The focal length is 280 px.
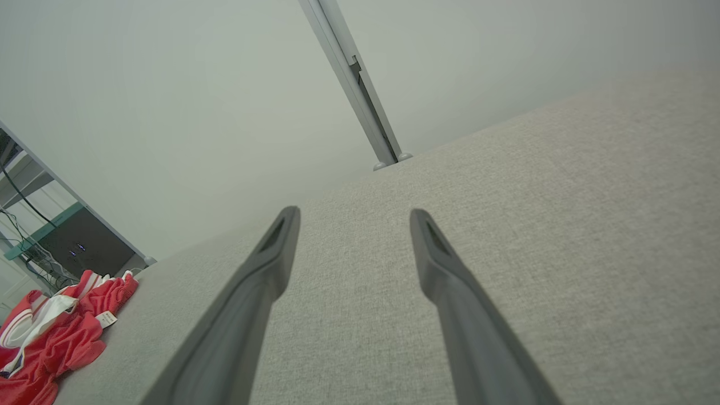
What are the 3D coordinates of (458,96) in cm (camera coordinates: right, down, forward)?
(21.9, -23.6, 62.0)

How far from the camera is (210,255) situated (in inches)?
18.48

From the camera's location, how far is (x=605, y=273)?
16.4cm

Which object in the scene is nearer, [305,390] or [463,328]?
[463,328]

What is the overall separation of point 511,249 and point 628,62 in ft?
2.061

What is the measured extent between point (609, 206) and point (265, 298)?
0.240 metres

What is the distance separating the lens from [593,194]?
0.210 metres

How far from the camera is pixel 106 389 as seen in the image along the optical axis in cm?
29.3

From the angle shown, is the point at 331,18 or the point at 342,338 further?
the point at 331,18

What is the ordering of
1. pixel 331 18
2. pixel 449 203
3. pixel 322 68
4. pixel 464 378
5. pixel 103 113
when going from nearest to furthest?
pixel 464 378
pixel 449 203
pixel 331 18
pixel 322 68
pixel 103 113

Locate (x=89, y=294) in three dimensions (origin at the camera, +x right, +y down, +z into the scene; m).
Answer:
(-0.461, 0.158, 0.453)

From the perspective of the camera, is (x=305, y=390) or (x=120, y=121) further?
(x=120, y=121)

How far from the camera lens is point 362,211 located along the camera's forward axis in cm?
34.1

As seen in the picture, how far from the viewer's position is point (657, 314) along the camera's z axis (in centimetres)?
13.7

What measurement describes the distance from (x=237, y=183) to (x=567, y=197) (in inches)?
31.29

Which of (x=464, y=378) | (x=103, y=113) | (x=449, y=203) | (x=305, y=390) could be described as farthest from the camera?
(x=103, y=113)

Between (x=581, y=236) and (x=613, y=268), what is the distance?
0.030m

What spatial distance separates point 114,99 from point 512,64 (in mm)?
977

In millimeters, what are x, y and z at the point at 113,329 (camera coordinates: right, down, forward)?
(-370, 192, 402)

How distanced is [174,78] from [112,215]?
0.608 meters

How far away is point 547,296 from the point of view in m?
0.169

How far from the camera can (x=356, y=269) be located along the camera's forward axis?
0.260 m

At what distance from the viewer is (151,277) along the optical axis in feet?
1.700
